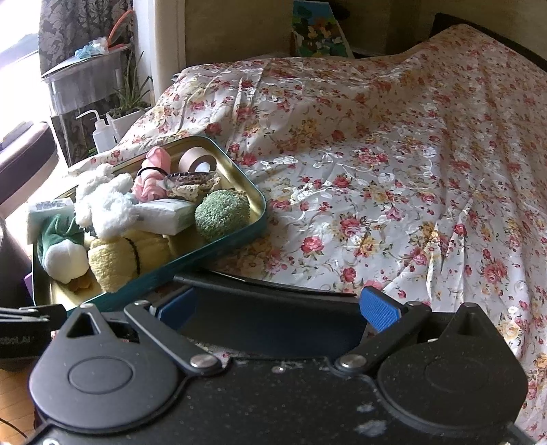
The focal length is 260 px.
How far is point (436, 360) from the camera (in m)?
0.05
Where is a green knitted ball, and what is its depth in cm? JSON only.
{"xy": [222, 212], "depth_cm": 25.0}
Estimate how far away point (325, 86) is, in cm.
41.5
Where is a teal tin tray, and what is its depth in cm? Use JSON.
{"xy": [255, 219], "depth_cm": 28.2}
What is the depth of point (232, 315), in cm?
19.3
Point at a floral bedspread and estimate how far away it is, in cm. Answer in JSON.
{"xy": [393, 171], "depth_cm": 35.8}
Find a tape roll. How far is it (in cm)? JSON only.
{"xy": [198, 161], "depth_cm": 30.8}
